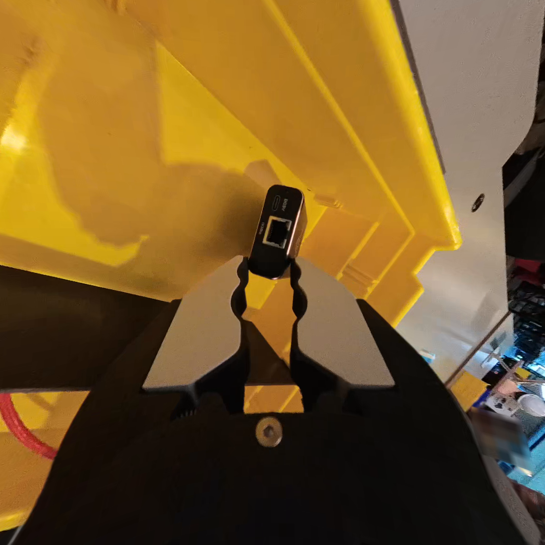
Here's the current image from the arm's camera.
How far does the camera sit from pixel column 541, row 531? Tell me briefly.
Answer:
Close to 2098 mm.
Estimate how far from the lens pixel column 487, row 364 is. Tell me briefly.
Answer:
1667 mm from the camera.
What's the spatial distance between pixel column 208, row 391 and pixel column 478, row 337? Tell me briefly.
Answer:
Just about 1483 mm.
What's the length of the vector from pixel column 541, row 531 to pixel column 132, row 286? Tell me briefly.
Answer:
Close to 3993 mm.
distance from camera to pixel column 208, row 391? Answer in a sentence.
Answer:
It's roughly 65 mm from the lens.
